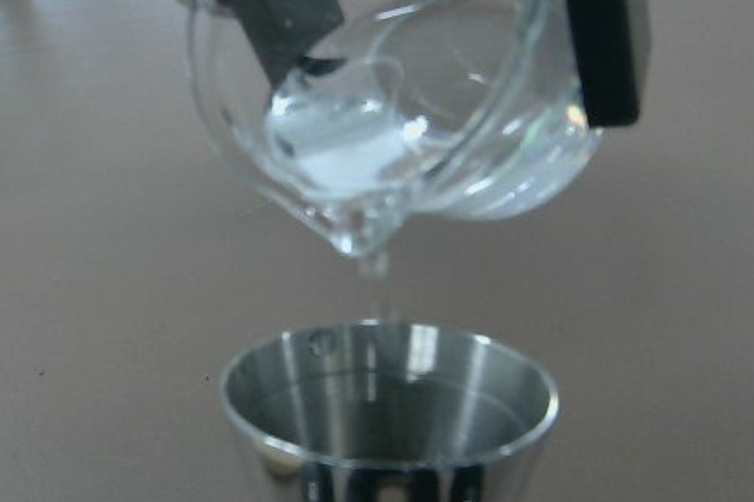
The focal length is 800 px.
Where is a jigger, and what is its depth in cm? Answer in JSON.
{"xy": [391, 435], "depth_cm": 14.2}
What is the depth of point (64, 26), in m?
0.913
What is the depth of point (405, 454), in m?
0.142
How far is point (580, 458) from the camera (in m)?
0.343
